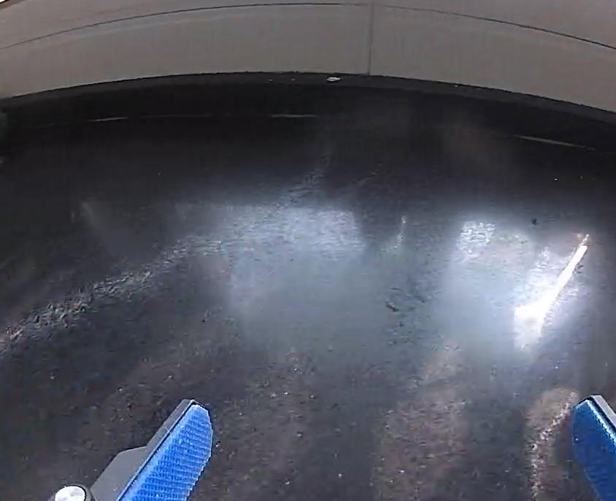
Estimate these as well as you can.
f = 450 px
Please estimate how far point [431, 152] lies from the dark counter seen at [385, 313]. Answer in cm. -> About 16.8 centimetres.
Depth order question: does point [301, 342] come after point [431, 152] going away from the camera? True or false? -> false
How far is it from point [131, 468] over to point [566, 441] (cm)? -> Around 27.4 centimetres.
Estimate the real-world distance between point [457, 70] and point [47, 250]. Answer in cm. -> Roughly 41.3 centimetres in a straight line.
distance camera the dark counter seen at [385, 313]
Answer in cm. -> It's about 30.8 centimetres away.
